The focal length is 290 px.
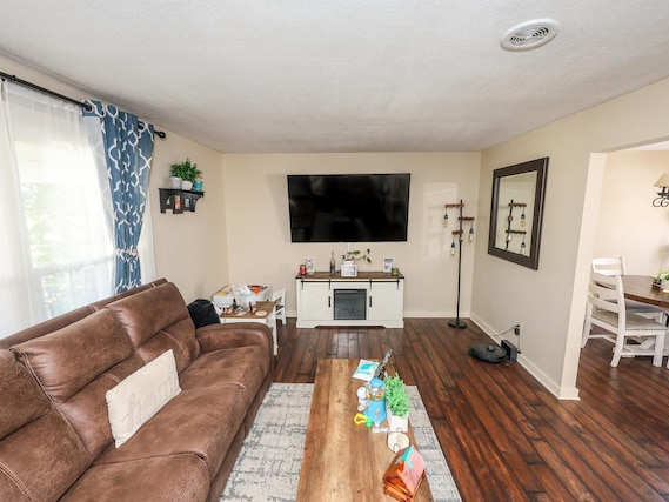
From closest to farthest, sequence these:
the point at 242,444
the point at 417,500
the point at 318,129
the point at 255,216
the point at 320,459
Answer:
the point at 417,500 → the point at 320,459 → the point at 242,444 → the point at 318,129 → the point at 255,216

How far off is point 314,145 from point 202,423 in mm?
3057

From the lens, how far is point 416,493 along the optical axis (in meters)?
1.24

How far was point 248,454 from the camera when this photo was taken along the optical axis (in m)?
1.95

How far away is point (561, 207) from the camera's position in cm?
253

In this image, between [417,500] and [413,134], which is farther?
[413,134]

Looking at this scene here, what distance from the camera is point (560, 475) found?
177cm

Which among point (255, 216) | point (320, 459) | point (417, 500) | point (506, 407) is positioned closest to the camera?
point (417, 500)

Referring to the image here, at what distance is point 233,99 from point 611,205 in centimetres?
515

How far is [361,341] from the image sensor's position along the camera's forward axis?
3.67 metres

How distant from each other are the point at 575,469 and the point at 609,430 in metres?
0.60

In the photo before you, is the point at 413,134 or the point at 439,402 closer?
the point at 439,402

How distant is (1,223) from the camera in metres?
1.53

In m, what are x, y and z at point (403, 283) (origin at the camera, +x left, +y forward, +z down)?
(-1.00, 4.14, 0.47)

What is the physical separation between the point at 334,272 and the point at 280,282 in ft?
2.86

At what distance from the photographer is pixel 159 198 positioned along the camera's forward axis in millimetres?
2807

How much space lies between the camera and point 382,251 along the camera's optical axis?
432 centimetres

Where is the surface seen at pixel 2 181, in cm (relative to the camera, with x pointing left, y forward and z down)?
(173, 154, -36)

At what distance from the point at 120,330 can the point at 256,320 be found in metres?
1.32

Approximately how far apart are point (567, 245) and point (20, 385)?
11.8 feet

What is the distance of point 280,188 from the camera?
4243mm

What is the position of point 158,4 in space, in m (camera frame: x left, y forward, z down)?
(0.66, 1.11, -0.93)

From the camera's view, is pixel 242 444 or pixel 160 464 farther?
pixel 242 444
